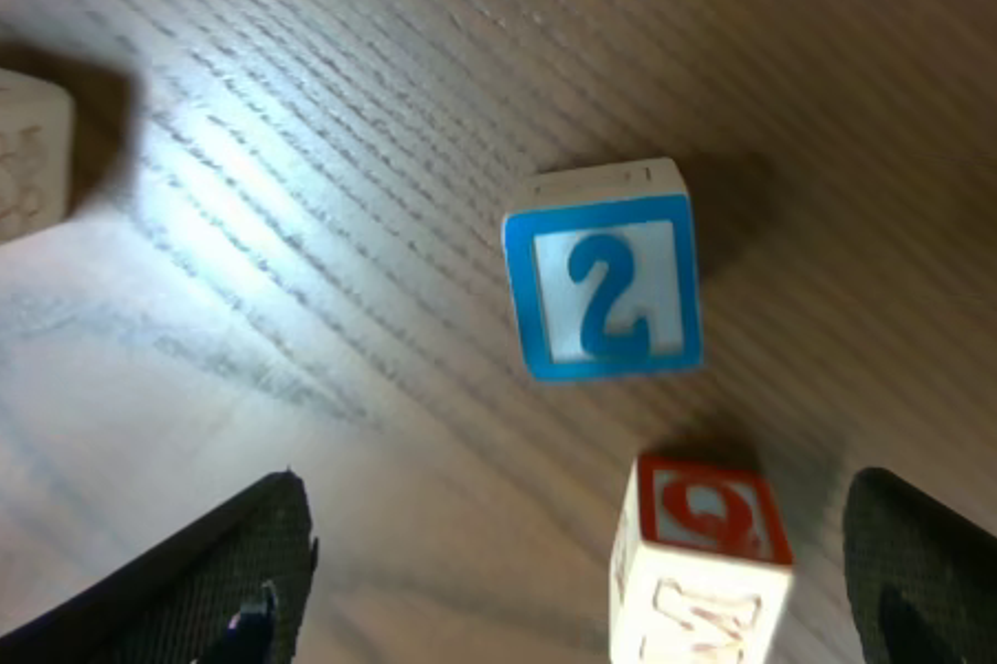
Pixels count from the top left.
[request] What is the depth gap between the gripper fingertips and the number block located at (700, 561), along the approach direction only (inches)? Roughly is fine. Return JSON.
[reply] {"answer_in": 1}
